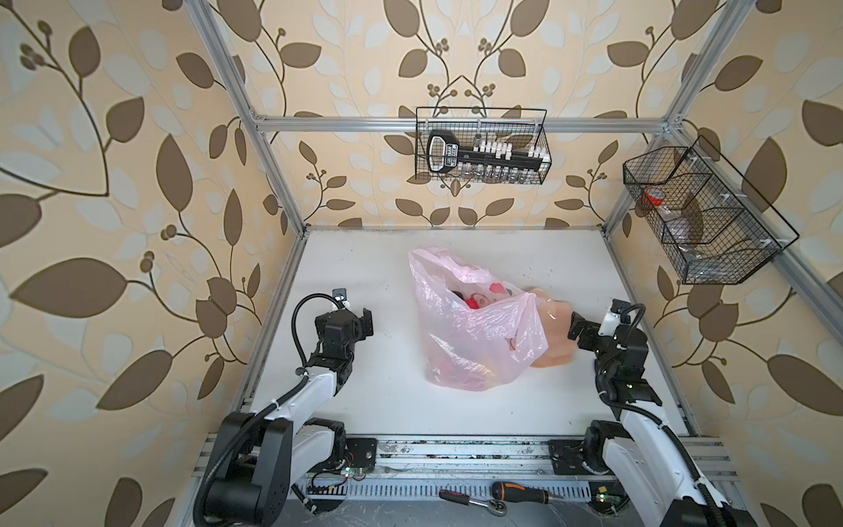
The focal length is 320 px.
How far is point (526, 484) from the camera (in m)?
0.721
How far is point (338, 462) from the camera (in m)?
0.683
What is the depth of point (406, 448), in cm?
77.1
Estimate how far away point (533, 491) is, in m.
0.716
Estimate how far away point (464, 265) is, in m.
0.710
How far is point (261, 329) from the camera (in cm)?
102.5
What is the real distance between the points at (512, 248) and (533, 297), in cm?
51.6
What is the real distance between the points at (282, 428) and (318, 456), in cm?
22.1
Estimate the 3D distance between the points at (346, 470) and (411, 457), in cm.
14.8
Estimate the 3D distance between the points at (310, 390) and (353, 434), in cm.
32.1
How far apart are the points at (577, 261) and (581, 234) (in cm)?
13.4
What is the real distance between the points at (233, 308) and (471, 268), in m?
0.668
